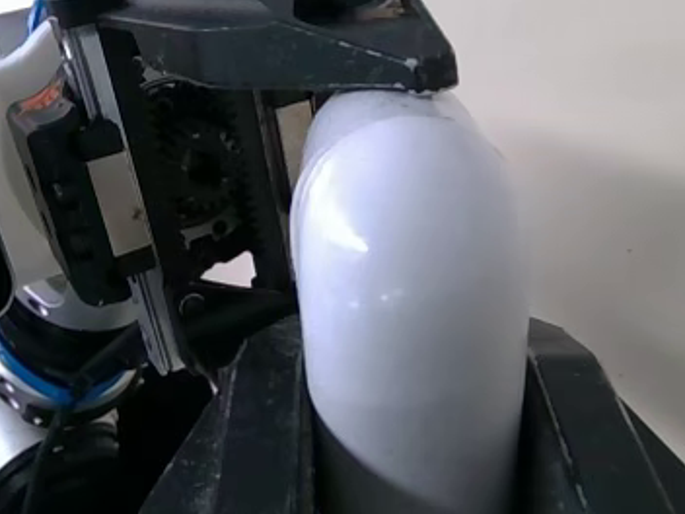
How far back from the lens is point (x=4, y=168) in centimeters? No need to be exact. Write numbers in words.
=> fifteen centimetres
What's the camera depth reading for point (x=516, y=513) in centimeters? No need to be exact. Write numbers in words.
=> seven centimetres
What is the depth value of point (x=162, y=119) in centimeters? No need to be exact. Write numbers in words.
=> fourteen centimetres
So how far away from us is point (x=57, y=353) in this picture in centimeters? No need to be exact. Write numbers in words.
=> twenty-eight centimetres
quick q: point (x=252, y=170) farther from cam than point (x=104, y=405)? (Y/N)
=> N
